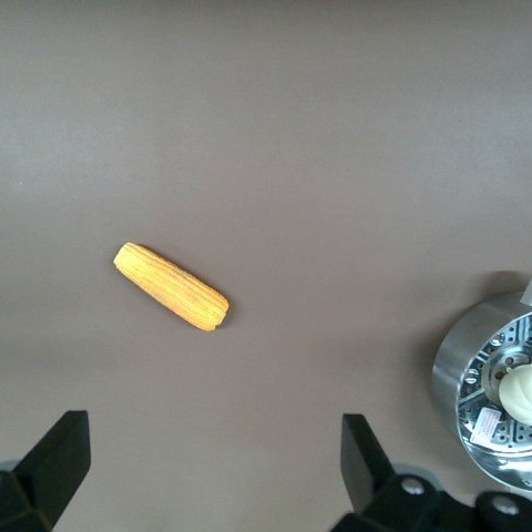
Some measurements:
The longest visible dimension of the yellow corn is 15.3 centimetres.
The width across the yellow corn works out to 4.8 centimetres.
